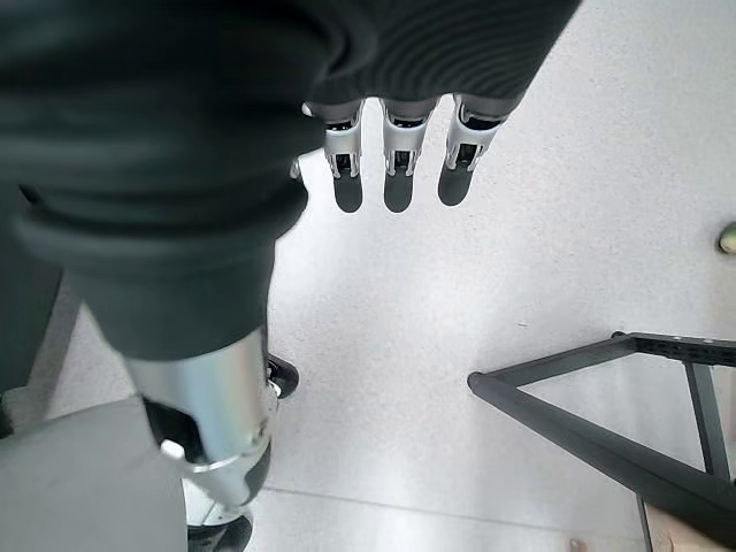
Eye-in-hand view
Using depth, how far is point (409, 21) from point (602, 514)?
about 85.9 centimeters

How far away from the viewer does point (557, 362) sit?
about 61.2 centimeters

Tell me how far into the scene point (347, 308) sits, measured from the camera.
about 60.3 centimeters

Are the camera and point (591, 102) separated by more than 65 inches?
no

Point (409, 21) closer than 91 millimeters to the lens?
yes

